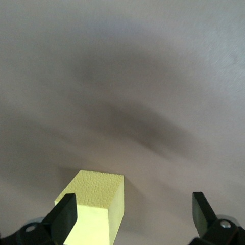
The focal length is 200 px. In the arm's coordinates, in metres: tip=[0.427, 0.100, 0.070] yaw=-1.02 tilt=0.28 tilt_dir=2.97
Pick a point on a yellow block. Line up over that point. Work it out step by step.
Yellow block: at (94, 204)
Spot straight below the gripper: (150, 153)
Error right in the image ≈ -0.050 m
Error up in the image ≈ -0.036 m
Image right, in the arm's axes = (cos(yaw), sin(yaw)) = (cos(-1.02), sin(-1.02)) = (0.523, -0.852)
Image up, in the arm's axes = (-sin(yaw), cos(yaw)) = (0.852, 0.523)
Move = error right × image right + error up × image up = -0.050 × (0.523, -0.852) + (-0.036) × (0.852, 0.523) = (-0.057, 0.024) m
New position = tip + move = (0.427, 0.100) + (-0.057, 0.024) = (0.370, 0.124) m
Distance to move = √((-0.057)² + 0.024²) = 0.062 m
Lined up before moving (within 0.02 m)? 0.062 ≥ 0.02, so no
